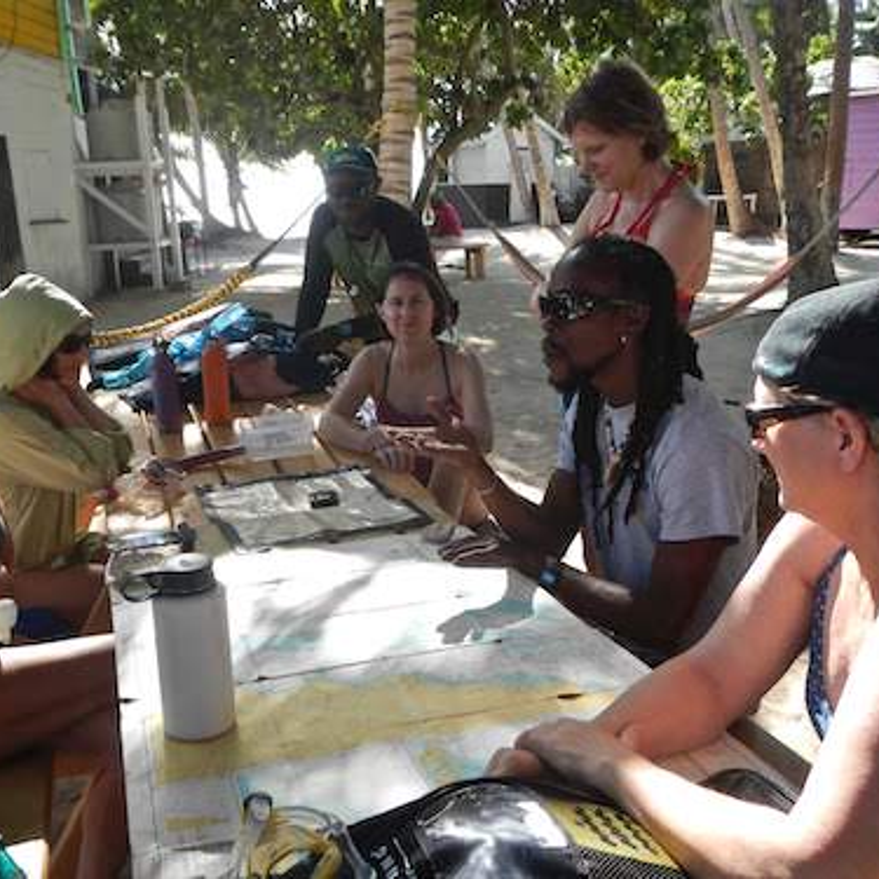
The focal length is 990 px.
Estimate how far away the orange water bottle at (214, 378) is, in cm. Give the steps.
Opposite edges: (213, 339), (218, 426)
Actual size: about 32.4 cm
Size in pixels = sqrt((218 - 213)^2 + (426 - 339)^2) = 87 px
Distance = focal length * actual size / size in pixels = 990 * 32.4 / 87 = 368.7 cm
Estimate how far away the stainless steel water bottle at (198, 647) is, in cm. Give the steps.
Opposite edges: (183, 552), (200, 741)
Actual size: about 26.9 cm
Size in pixels = sqrt((200 - 183)^2 + (741 - 552)^2) = 190 px
Distance = focal length * actual size / size in pixels = 990 * 26.9 / 190 = 140.2 cm
